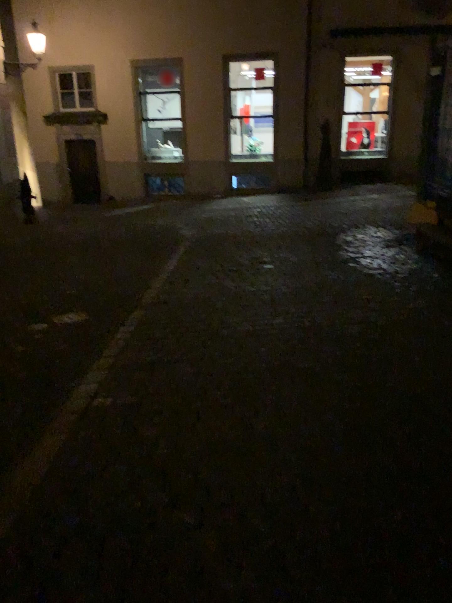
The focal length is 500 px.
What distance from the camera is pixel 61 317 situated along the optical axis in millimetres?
4777

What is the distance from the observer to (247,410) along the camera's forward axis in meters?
2.91

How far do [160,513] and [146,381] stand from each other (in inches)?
55.3

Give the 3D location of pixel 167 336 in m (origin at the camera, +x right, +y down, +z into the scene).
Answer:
(-0.49, 0.35, 4.24)

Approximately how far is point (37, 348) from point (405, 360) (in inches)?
111

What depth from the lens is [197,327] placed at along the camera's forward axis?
173 inches

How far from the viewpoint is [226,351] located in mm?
3830

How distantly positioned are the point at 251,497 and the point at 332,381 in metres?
1.21

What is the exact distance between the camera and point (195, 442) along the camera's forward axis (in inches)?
103

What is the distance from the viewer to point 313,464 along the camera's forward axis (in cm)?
236

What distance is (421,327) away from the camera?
398 cm

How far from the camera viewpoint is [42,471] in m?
2.45

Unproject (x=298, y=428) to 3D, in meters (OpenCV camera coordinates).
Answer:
(0.39, 0.71, 2.66)

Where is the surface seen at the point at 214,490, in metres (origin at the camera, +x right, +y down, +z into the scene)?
(-0.05, 0.87, 2.22)

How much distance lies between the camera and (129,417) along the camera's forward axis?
2.94 meters
